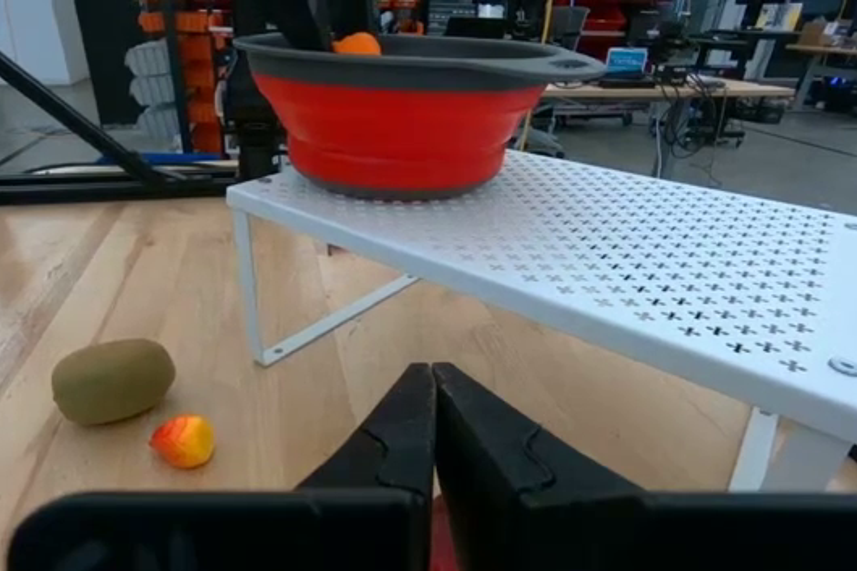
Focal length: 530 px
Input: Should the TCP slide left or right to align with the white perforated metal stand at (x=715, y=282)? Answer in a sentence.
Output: Relative to my fingers, the white perforated metal stand at (x=715, y=282) is on my right.
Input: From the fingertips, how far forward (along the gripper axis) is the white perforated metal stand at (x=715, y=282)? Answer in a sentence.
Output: Moving straight along its axis, the tool tip reaches the level of the white perforated metal stand at (x=715, y=282) after 11.5 centimeters.
